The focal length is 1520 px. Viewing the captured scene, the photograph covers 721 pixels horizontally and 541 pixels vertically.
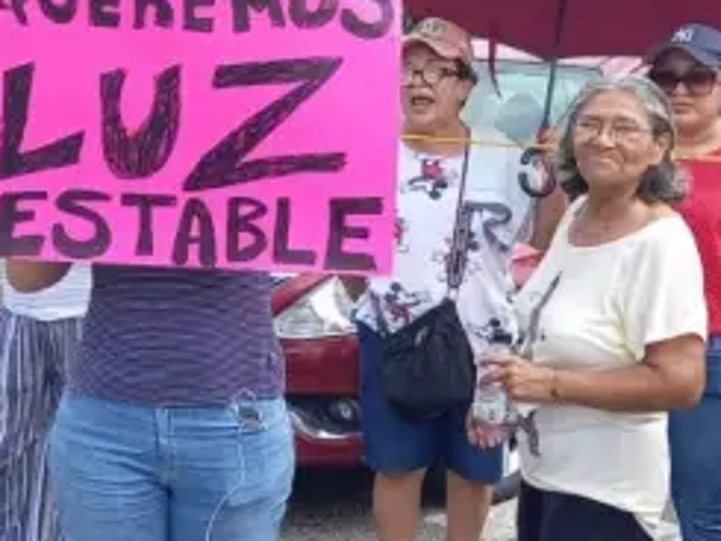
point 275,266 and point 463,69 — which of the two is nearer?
point 275,266

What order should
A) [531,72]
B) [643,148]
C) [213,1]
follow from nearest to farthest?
[213,1]
[643,148]
[531,72]

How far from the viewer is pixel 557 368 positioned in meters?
3.11

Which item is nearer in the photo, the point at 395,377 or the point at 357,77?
the point at 357,77

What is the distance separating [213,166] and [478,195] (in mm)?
1736

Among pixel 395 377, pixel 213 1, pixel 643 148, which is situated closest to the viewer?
pixel 213 1

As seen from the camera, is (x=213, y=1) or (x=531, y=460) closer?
(x=213, y=1)

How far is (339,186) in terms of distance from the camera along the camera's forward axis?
2668 mm

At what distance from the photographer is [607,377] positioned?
9.98ft

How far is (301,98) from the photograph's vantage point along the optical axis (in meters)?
2.64

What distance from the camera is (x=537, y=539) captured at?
3254 mm

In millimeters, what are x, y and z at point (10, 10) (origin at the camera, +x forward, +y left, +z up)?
(2642, 615, 457)

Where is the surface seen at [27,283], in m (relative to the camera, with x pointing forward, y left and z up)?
(2.80, 0.61, -0.02)

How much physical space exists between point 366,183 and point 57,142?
545 millimetres

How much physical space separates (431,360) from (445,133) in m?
0.68

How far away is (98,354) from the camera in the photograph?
269 cm

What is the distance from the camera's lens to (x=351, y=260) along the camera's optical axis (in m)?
2.68

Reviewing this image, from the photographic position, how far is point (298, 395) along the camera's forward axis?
525cm

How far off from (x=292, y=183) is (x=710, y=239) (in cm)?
158

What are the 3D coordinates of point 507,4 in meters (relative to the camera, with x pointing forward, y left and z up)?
(4.50, -0.44, 0.79)

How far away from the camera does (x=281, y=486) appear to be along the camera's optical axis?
2773mm

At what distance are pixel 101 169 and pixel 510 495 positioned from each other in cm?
354

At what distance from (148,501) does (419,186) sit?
1786 mm
